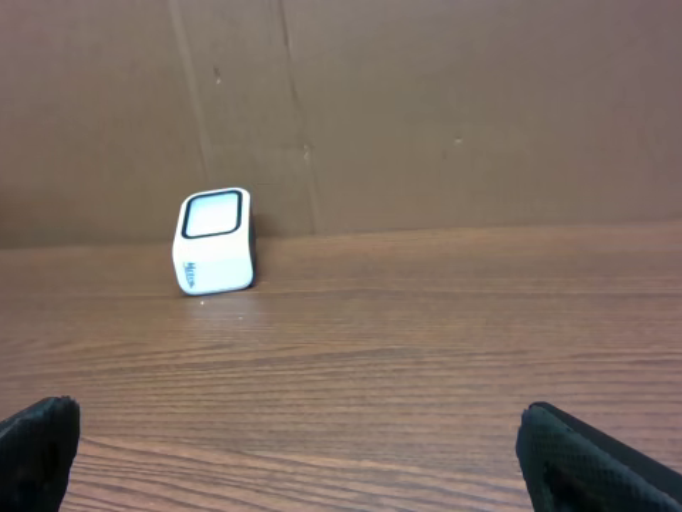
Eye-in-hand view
Compute the depth of the spot at pixel column 71, row 316 in camera coordinates. No need to be exact.
Roughly 52 centimeters.
Where along the depth axis is the spot at pixel column 139, row 185, counting from the camera? No need to be exact.
Roughly 67 centimeters.
Can you tell how far the spot at pixel column 520, row 319 is from the camera? No need to be exact.
Roughly 43 centimeters.
70 centimeters — is the spot at pixel column 662, row 451 closer than that to the camera? Answer yes or no.
Yes.
Measure the straight-line distance from the spot at pixel column 237, row 27 to the spot at pixel column 128, row 288. No need to be exact.
Roughly 35 centimeters.
what depth is the spot at pixel column 186, row 226 at
No need to be exact.
Roughly 53 centimeters.
